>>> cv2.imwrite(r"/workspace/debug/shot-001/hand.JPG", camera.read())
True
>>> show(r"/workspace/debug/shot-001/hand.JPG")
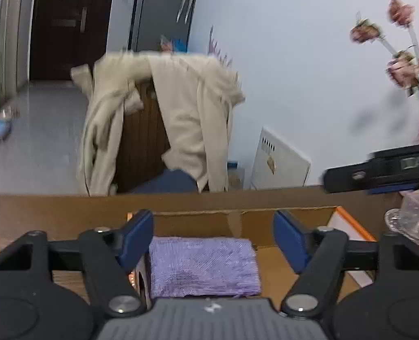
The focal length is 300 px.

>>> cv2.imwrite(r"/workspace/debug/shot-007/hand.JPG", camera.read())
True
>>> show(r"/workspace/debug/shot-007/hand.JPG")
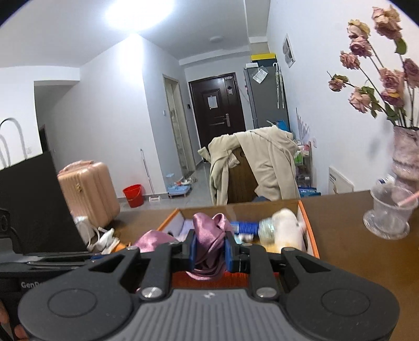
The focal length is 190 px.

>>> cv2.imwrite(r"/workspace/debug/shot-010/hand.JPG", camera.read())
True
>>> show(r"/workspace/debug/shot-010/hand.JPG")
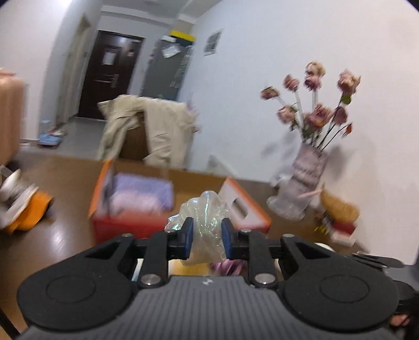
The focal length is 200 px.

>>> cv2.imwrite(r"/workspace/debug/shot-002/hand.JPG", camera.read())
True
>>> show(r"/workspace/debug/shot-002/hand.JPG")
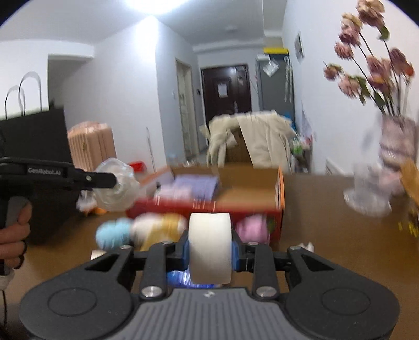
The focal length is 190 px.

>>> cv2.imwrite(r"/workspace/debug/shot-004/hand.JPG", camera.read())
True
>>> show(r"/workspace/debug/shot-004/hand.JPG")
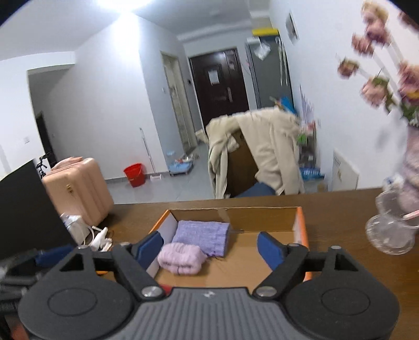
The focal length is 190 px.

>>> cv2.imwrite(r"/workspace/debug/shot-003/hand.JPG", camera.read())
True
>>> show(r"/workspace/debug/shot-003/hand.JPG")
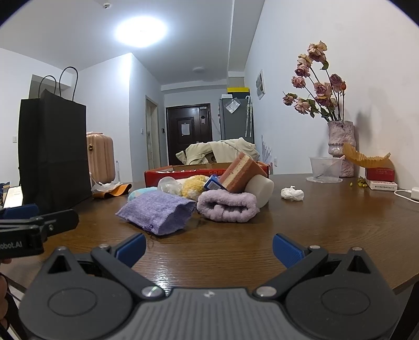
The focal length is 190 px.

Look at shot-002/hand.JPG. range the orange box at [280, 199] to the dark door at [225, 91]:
469.3 centimeters
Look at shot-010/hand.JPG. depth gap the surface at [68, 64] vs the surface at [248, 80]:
108.5 centimeters
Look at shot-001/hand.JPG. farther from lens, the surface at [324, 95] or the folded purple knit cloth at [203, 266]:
the surface at [324, 95]
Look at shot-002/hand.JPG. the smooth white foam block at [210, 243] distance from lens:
12.0 centimeters
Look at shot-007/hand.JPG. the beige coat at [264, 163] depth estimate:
107.0 centimeters
